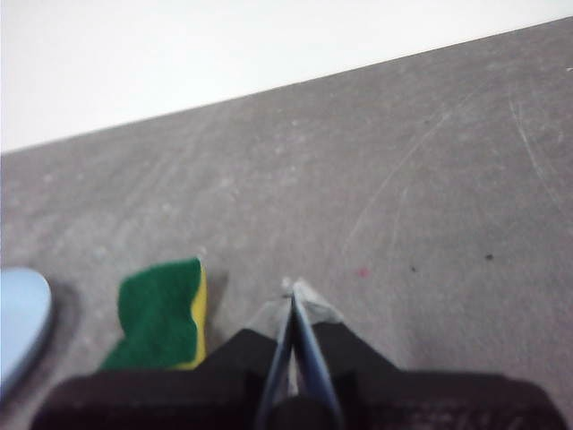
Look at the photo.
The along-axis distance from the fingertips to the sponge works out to 0.129 metres.
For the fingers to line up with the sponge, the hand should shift 0.092 metres left.
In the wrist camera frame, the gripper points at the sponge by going down.
